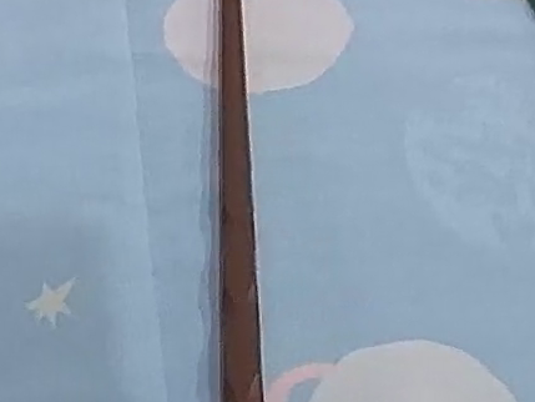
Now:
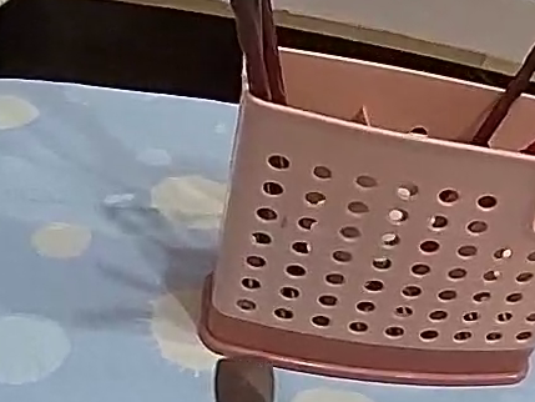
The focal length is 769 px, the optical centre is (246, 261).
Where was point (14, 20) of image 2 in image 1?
out of view
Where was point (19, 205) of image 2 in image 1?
out of view
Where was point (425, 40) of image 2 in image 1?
out of view
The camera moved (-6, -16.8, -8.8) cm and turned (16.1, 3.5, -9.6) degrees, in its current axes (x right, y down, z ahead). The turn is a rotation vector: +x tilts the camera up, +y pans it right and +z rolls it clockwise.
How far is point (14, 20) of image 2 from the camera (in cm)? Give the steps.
In image 1: out of view, so can't triangulate
Estimated depth ~ 77.3 cm
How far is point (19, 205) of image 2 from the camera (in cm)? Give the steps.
In image 1: out of view, so can't triangulate
Estimated depth ~ 45.5 cm
